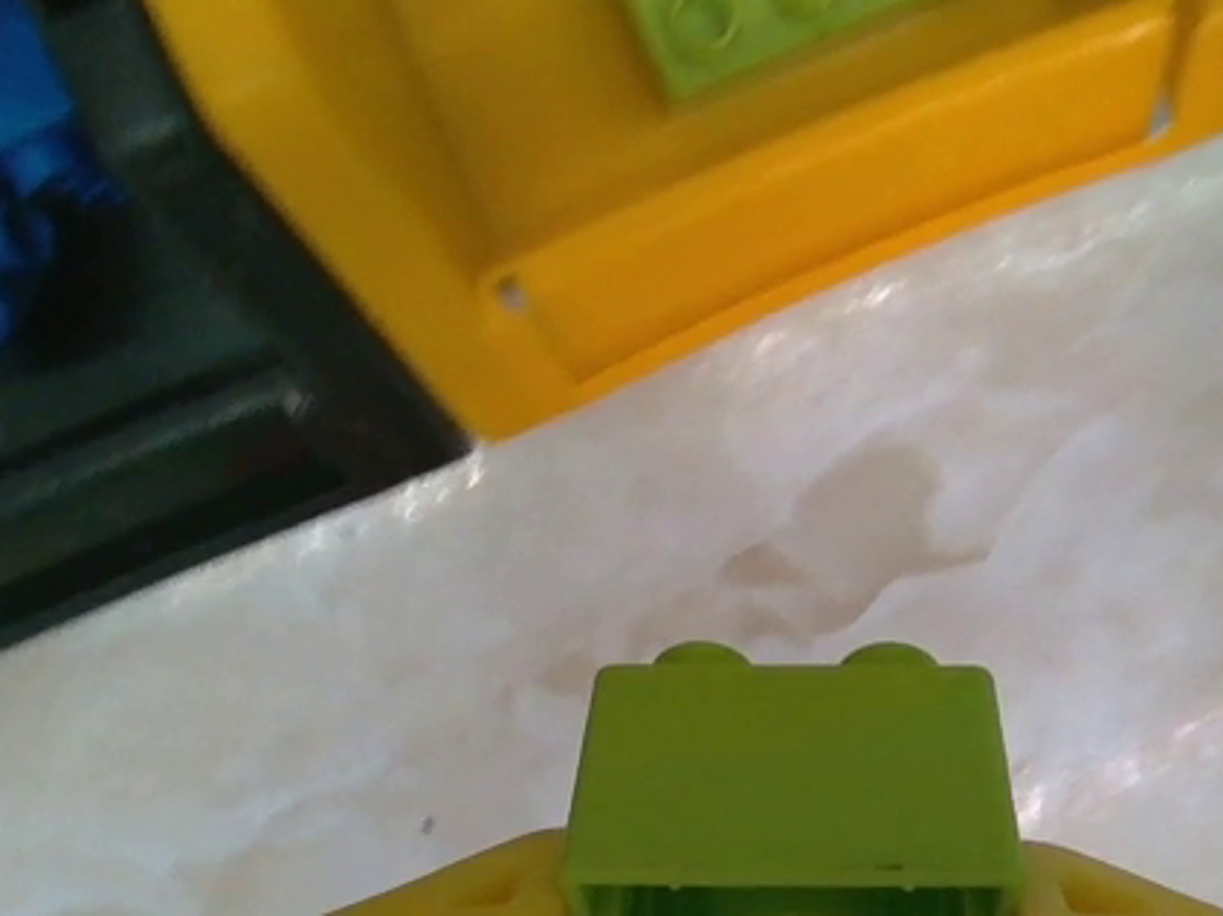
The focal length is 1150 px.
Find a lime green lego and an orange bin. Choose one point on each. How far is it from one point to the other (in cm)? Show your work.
Lime green lego: at (792, 853), depth ≈ 7.9 cm
Orange bin: at (1044, 85), depth ≈ 14.4 cm
Offset in the image plane ≈ 8.3 cm
Depth offset = 14.4 - 7.9 = 6.5 cm
Distance = √(offset in the image plane² + depth offset²) = √(8.3² + 6.5²) = 10.5 cm
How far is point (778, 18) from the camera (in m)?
0.159
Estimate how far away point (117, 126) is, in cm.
9.9
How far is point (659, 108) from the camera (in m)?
0.175
